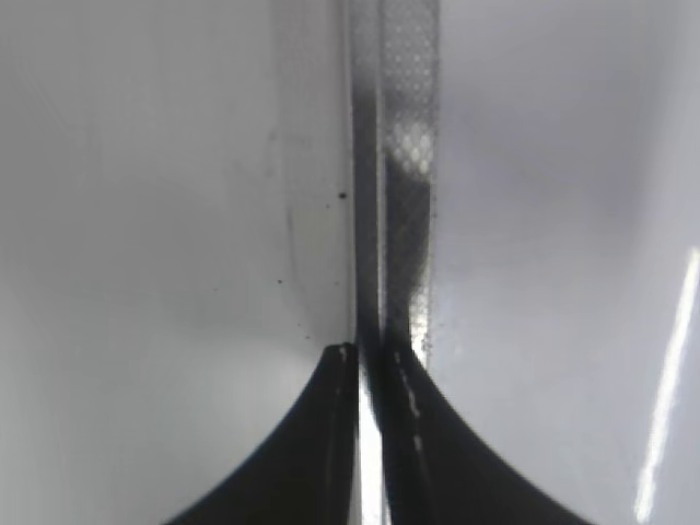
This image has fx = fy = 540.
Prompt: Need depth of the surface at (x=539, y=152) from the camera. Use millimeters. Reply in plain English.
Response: Roughly 112 millimeters from the viewpoint.

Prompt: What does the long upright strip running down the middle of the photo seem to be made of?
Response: It looks like it is made of shiny metal, though the photo is blurry.

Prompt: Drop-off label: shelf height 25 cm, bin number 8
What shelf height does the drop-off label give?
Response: 25 cm

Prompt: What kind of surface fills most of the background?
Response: Most of the background is a plain, smooth surface with a few small dark specks on it.

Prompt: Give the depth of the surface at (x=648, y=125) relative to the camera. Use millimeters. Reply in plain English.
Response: Depth: 111 millimeters.

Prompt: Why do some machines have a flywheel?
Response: A flywheel stores energy as it spins, which helps keep the machine running at a steady speed.

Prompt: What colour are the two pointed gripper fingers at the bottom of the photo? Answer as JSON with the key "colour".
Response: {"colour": "black"}

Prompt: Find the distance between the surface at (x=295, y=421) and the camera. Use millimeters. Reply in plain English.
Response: Roughly 86 millimeters from the viewpoint.

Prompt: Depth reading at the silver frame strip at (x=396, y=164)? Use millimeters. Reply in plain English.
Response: The silver frame strip at (x=396, y=164) sits about 112 millimeters away.

